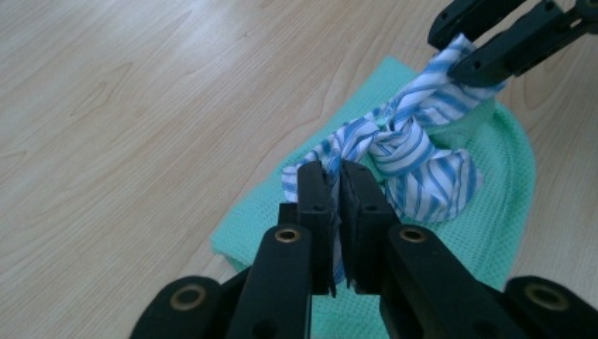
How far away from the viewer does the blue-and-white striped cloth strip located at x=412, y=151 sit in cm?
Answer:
11.4 centimeters
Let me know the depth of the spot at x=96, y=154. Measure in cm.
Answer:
21.2 centimeters
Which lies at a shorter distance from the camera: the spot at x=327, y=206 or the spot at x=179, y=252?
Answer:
the spot at x=327, y=206
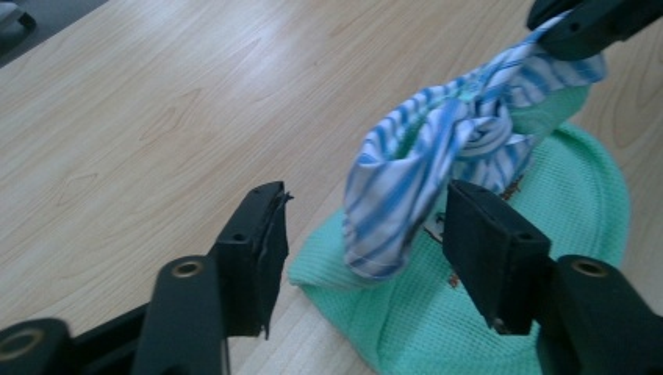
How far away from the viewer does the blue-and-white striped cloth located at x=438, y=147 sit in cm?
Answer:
9.6 centimeters
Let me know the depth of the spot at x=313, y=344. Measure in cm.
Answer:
17.4 centimeters
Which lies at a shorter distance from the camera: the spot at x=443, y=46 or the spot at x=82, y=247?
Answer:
the spot at x=82, y=247
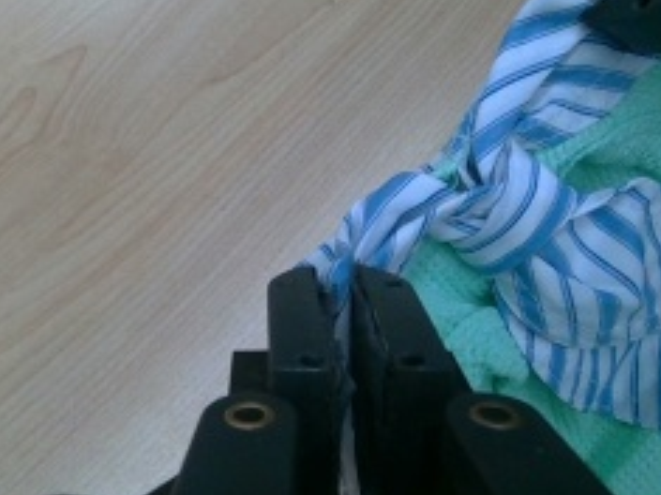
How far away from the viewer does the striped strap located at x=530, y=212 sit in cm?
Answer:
10.8 centimeters
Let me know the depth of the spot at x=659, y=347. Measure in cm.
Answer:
14.5 centimeters
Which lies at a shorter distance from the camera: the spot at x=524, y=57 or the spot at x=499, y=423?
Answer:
the spot at x=499, y=423
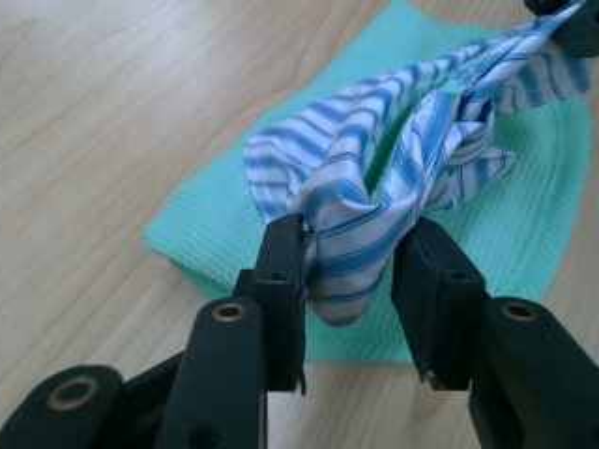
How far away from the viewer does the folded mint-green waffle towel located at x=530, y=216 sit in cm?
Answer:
16.2 centimeters
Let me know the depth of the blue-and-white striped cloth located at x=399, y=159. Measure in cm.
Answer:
9.1 centimeters
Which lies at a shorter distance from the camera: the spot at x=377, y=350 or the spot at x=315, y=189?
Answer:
the spot at x=315, y=189
